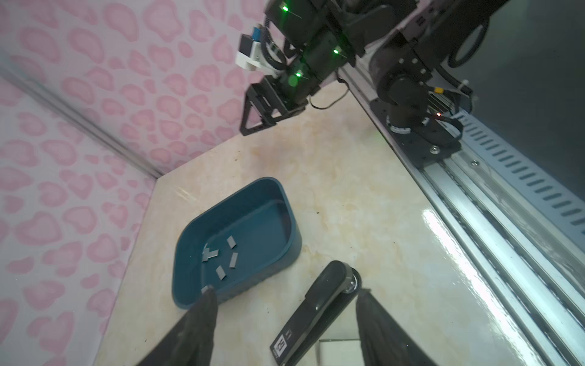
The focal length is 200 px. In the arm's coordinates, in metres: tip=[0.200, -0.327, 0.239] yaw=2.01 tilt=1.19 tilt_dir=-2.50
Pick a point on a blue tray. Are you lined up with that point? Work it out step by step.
Blue tray: pixel (253, 216)
Where the gripper would land, going straight down: (365, 335)
Offset right in the picture ≈ -0.184 m
Offset up in the picture ≈ 0.205 m
Picture right, in the arm's axes = (cos(yaw), sin(yaw)) = (cos(2.01), sin(2.01)) = (-0.425, 0.905)
Picture up, in the arm's axes = (-sin(yaw), cos(yaw)) = (-0.905, -0.425)
Move = offset right * picture right + offset up * picture up = -0.184 * (-0.425, 0.905) + 0.205 * (-0.905, -0.425) = (-0.107, -0.254) m
Target = tip + move = (0.200, -0.327) + (-0.107, -0.254) = (0.093, -0.581) m
Distance to move = sqrt((-0.107)^2 + (-0.254)^2) = 0.276 m
Lined up (within 0.02 m)? 0.276 >= 0.02, so no
